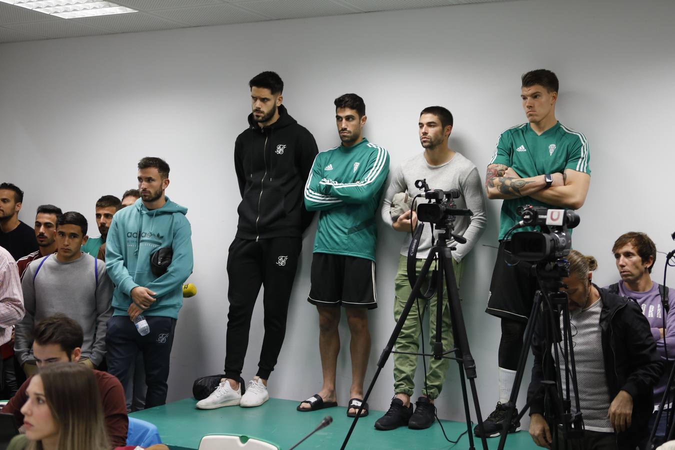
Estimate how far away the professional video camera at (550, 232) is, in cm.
274.2
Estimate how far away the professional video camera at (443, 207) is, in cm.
311.3
